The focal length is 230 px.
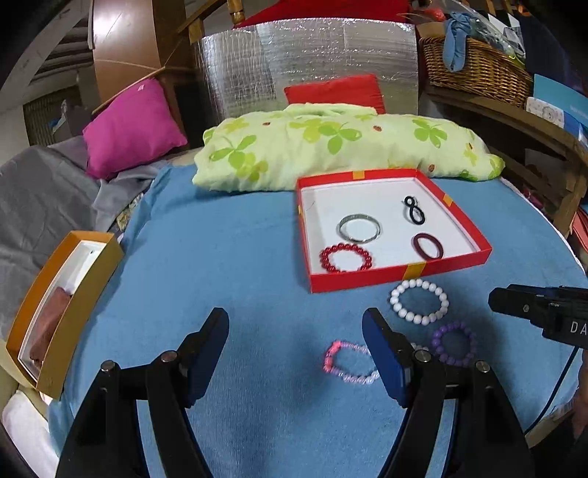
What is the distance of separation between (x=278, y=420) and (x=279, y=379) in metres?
0.042

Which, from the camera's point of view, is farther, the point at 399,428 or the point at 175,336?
the point at 175,336

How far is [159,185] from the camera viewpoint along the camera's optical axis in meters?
0.526

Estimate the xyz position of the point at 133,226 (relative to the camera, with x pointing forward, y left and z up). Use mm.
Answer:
(444, 387, 62)

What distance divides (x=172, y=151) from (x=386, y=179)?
0.708m

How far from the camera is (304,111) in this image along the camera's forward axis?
2.284 ft

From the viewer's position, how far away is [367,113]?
24.25 inches

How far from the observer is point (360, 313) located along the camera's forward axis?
0.757 ft

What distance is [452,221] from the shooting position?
0.312 meters

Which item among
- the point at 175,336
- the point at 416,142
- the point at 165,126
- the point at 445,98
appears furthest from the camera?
the point at 445,98

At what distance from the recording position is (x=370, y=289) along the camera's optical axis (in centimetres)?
24.9

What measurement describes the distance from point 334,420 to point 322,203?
0.338 meters

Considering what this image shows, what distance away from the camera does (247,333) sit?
9.13 inches

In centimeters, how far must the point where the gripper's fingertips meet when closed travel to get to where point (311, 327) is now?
10.8

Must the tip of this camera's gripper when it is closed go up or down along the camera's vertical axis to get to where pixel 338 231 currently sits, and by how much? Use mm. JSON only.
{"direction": "up", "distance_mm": 66}

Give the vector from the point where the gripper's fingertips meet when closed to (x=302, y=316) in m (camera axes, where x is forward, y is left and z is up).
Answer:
(0.108, -0.009, -0.035)

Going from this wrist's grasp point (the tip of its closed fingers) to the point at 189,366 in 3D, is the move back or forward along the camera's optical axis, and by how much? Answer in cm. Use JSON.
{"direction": "back", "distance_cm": 6.3}

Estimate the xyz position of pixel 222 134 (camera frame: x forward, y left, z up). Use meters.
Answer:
(0.472, 0.172, 0.285)

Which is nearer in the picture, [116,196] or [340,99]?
[116,196]

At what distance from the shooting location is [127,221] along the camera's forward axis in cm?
46.5

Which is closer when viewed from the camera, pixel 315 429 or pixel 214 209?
pixel 315 429

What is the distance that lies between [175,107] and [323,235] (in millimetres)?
844

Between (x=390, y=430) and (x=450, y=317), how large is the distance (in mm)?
137

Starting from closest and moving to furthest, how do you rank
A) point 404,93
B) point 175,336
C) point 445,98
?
point 175,336, point 445,98, point 404,93

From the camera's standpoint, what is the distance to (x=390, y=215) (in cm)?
34.2

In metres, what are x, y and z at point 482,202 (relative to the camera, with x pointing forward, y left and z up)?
(0.354, -0.412, 0.110)

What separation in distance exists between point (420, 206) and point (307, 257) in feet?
0.792
